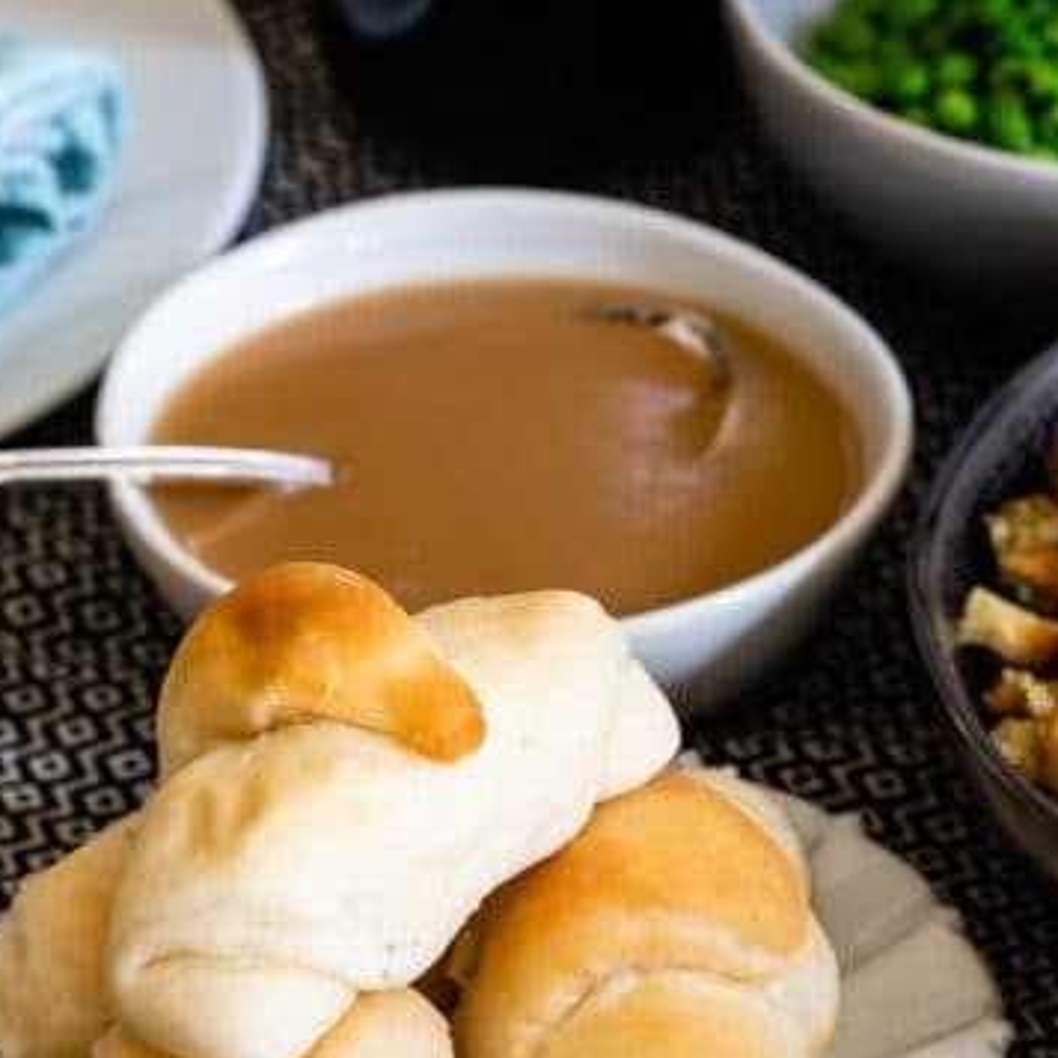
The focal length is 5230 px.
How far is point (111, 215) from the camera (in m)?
1.011
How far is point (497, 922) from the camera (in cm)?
80.1
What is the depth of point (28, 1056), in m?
0.805
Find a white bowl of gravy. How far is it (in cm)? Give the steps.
Location: (524, 417)
Endpoints: (108, 370), (901, 465)
Span in pixels = √((901 - 108)² + (465 - 370)²) = 799 px
Actual span ≈ 14.2 cm
Depth = focal length · actual span / span in pixels = 5230 · 14.2 / 799 = 92.9 cm
